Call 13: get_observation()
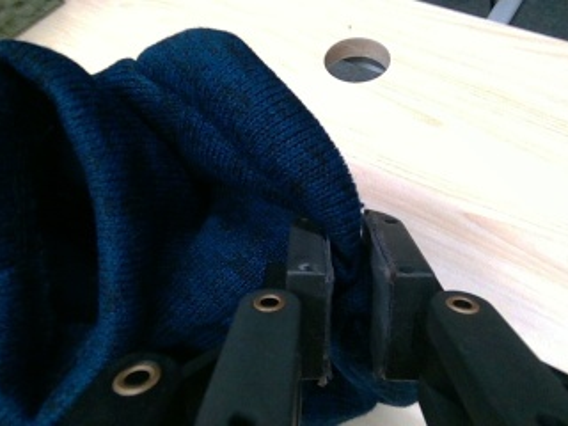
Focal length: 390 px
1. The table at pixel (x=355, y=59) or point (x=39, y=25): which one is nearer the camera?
The table at pixel (x=355, y=59)
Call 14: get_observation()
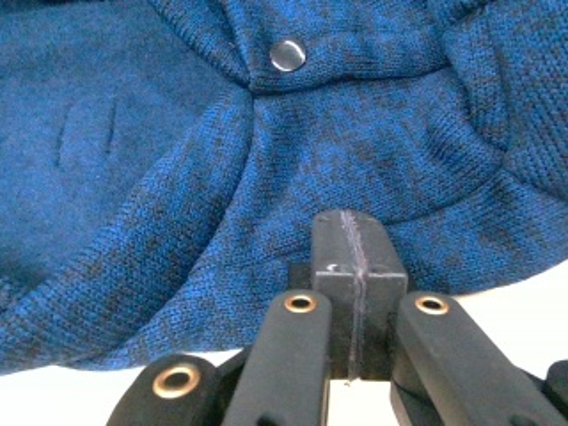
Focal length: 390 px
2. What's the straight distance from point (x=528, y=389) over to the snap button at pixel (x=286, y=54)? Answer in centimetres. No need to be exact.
12 cm
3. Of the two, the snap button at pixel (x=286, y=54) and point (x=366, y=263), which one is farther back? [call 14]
The snap button at pixel (x=286, y=54)
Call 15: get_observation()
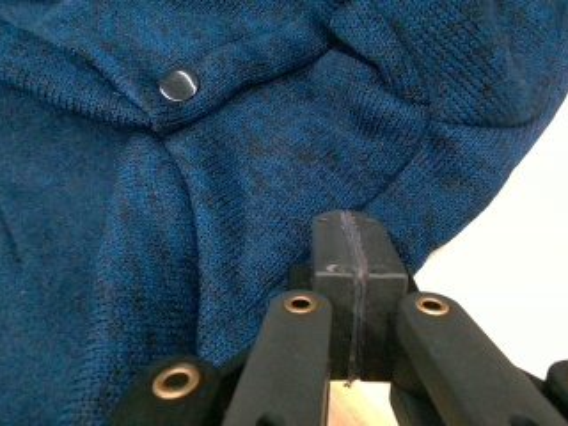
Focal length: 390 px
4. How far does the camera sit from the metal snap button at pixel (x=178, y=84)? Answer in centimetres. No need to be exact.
12 cm
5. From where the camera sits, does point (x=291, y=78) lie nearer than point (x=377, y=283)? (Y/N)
N
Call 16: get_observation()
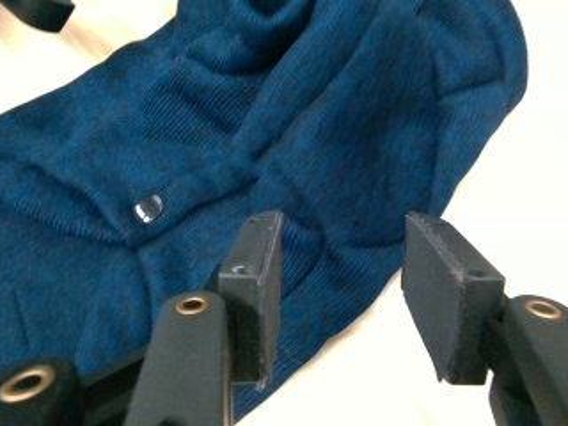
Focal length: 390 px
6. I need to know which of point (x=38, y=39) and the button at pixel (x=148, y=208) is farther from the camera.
Point (x=38, y=39)
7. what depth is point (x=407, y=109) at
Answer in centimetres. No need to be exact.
17 cm
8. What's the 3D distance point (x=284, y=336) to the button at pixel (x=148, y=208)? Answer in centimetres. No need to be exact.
8 cm
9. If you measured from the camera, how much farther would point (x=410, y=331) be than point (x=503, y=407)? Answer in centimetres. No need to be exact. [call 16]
9 cm
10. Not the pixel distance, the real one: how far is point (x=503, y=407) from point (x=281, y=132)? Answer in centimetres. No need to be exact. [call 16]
13 cm
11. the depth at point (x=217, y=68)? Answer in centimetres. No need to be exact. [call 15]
13 cm
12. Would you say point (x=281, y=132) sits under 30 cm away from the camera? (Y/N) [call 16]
Y
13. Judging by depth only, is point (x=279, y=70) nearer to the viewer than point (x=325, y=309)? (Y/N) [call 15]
N
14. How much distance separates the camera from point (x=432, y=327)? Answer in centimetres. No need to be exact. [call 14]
6 cm
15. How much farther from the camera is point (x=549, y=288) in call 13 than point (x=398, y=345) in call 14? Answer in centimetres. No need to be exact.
12 cm
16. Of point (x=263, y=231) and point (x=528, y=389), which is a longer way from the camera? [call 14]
Point (x=263, y=231)
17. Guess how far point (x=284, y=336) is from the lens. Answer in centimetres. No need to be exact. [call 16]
15 cm
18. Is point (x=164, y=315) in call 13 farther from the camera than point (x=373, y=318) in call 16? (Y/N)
N
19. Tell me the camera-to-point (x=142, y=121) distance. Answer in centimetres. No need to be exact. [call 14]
15 cm
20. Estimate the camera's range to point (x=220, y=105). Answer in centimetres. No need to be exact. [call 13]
10 cm
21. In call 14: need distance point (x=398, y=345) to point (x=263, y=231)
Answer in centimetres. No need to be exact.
6 cm
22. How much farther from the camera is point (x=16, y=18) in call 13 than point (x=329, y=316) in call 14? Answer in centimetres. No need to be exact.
29 cm
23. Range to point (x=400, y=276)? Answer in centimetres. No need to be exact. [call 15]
7 cm
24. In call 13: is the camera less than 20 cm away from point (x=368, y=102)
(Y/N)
N
